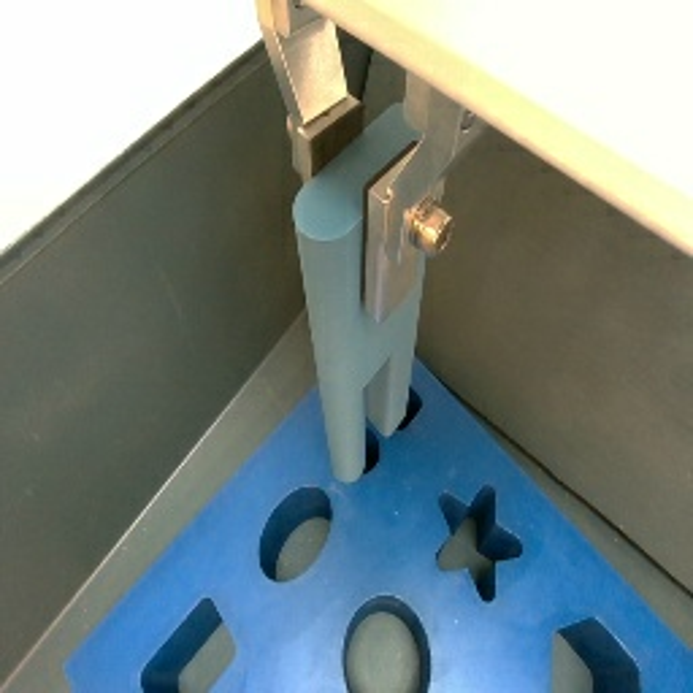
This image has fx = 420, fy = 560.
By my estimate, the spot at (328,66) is 12.3 cm from the camera.
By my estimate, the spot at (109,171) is 21.9 cm from the camera.
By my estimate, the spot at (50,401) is 22.9 cm from the camera.
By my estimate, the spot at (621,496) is 26.0 cm from the camera.
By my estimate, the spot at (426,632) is 20.9 cm from the camera.
